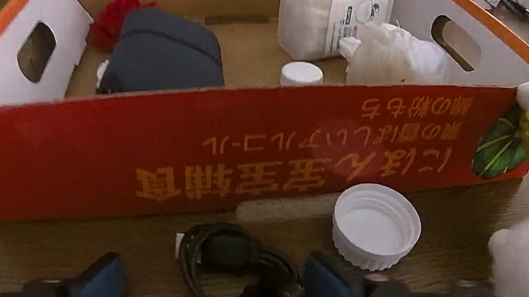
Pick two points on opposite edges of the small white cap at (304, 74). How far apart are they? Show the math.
True size ≈ 2.9 cm
Endpoints: (280, 74), (323, 74)
Size in pixels = 323 - 280 = 43 px
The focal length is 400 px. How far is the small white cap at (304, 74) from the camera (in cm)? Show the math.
Depth = focal length × true size / size in pixels = 400 × 2.9 / 43 = 27.0 cm
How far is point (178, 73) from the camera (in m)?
0.210
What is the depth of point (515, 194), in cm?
19.5
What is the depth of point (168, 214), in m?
0.189
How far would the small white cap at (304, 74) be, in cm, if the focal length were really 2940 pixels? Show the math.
Depth = focal length × true size / size in pixels = 2940 × 2.9 / 43 = 198.3 cm
